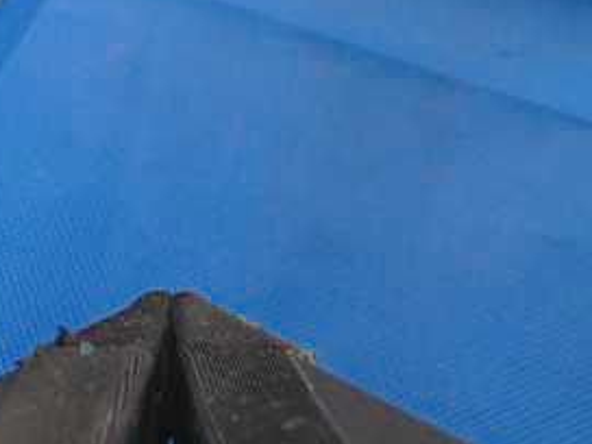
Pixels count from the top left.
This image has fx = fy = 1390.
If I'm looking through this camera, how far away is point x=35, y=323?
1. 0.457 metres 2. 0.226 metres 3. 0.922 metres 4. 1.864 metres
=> 2.
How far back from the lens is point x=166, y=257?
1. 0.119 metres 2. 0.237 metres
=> 2.
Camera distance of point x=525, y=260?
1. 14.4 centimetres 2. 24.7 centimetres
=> 2.
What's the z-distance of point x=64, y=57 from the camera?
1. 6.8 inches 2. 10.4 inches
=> 2.
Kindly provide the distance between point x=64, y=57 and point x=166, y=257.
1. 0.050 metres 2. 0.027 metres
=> 1.
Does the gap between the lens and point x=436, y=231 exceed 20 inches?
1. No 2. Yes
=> 1.
